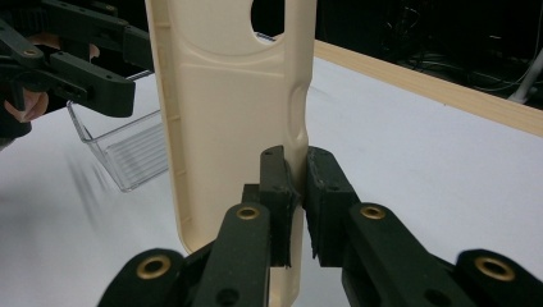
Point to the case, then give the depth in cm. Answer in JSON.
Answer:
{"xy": [229, 128], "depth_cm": 11.1}

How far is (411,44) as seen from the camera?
172.3 centimetres

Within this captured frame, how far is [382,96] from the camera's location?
38.1 cm

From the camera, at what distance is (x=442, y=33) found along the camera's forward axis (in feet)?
5.27

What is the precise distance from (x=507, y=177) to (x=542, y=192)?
26 millimetres

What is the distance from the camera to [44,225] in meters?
0.27

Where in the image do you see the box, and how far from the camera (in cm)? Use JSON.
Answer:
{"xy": [128, 154], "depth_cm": 33.6}

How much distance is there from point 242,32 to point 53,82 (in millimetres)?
115

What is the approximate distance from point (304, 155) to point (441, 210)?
0.695 ft

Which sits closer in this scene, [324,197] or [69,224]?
[324,197]

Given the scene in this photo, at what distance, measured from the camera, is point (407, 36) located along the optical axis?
5.535 feet

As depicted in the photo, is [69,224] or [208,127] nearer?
[208,127]

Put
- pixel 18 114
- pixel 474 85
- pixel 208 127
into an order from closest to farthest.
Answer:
pixel 208 127 → pixel 18 114 → pixel 474 85

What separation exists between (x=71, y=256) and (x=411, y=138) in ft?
1.18

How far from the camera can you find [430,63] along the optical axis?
1.68 meters

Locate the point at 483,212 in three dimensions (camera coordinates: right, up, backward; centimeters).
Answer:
(18.3, -5.2, -23.8)

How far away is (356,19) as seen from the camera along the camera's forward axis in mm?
1483

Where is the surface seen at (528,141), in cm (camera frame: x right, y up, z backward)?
(27.3, 1.2, -29.4)

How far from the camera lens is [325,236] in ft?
0.25
